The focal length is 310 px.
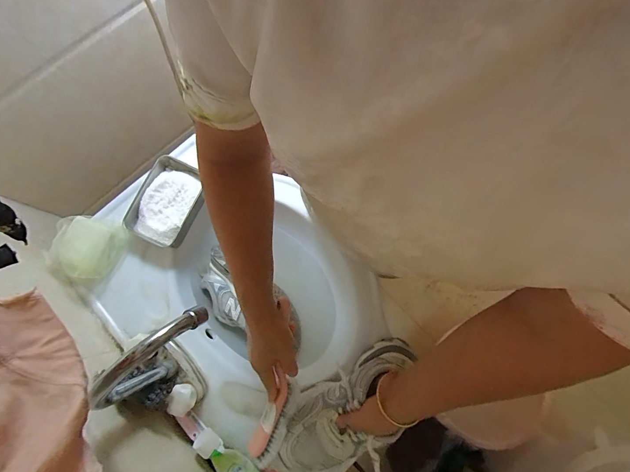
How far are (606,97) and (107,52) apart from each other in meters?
0.64

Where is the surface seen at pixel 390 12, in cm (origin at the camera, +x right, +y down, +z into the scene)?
(3.2, -9.6, 13.1)

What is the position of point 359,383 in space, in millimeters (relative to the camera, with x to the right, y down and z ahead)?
(61, 204, 422)

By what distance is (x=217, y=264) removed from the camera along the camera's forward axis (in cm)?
54.5

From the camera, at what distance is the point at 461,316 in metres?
1.19

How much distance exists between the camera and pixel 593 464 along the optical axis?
734 millimetres

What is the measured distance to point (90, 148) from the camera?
61.8cm

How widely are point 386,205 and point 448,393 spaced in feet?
0.80

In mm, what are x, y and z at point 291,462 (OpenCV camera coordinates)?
(-33, 315, 425)

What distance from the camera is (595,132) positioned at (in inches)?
4.87

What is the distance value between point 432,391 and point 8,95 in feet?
2.29

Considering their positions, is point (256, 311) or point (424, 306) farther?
point (424, 306)

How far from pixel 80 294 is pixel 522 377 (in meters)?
0.64

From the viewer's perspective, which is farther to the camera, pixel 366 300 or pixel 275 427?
pixel 366 300

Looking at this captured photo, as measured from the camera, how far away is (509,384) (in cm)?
29.3

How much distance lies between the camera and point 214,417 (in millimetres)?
482

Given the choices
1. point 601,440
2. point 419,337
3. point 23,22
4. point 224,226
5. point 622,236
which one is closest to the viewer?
point 622,236

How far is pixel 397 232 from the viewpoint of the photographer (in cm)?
23.6

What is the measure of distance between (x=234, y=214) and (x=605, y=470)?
1038mm

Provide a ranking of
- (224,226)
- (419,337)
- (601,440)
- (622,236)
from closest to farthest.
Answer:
(622,236) < (224,226) < (601,440) < (419,337)

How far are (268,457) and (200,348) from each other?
198 mm

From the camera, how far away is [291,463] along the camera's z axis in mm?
424

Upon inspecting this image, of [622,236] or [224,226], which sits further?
[224,226]
